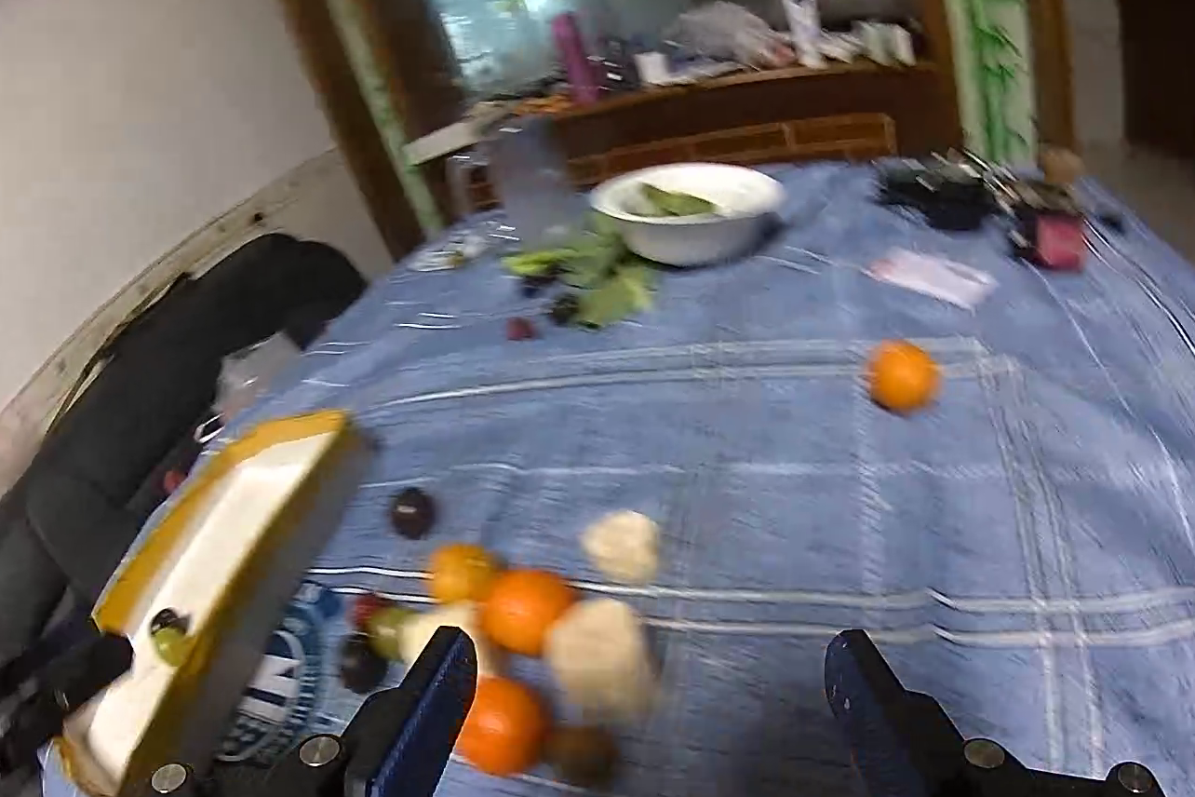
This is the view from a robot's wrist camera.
Considering only the vertical axis of the image, is the banana chunk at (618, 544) down or up from the white bowl at (747, 195)?
down
In terms of distance from the camera, is the white bowl at (747, 195) closer or farther than the banana chunk?
farther
Is the banana chunk too wide to fit between gripper fingers that open to 10 millimeters? True or false?
true
